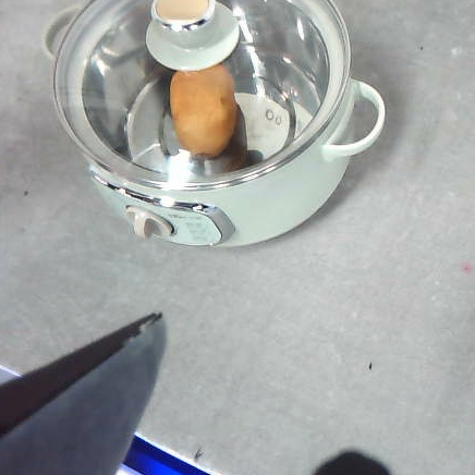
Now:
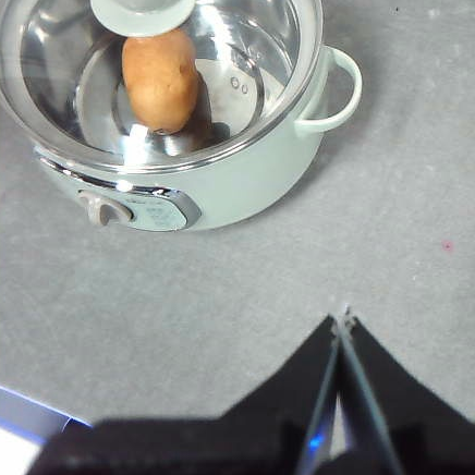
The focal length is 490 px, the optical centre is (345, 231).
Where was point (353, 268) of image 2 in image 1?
[375, 287]
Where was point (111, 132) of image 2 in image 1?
[157, 155]
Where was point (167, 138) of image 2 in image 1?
[207, 161]
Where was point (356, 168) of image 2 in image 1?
[380, 193]
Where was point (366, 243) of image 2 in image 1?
[388, 263]
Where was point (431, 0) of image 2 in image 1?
[454, 40]
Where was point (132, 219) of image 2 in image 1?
[172, 233]
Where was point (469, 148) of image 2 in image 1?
out of view
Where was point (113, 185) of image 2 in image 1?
[158, 201]
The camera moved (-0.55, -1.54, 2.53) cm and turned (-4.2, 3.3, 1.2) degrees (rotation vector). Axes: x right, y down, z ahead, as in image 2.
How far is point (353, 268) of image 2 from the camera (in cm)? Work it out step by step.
Match in image 1: (375, 287)
Lens distortion: small
Without the rotation = (375, 287) rotated by (4.2, -3.3, -1.2) degrees = (347, 250)
Parallax in y = 250 - 268 = -18 px
Pixels from centre = 250 - 231 = 19 px
Depth = (focal length · move down - pixels from centre · move ahead) / parallax = (490 · (-1.54) - 19 · 2.53) / (-18) = (-754.6 - 48.07) / (-18) = -802.67 / (-18) = 44.6 cm
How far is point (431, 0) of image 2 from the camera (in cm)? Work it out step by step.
Match in image 1: (454, 40)
Lens distortion: small
Without the rotation = (454, 40) rotated by (4.2, -3.3, -1.2) degrees = (423, -2)
Parallax in x = 423 - 431 = -8 px, too small to triangulate
Estimated depth ≈ 55.4 cm
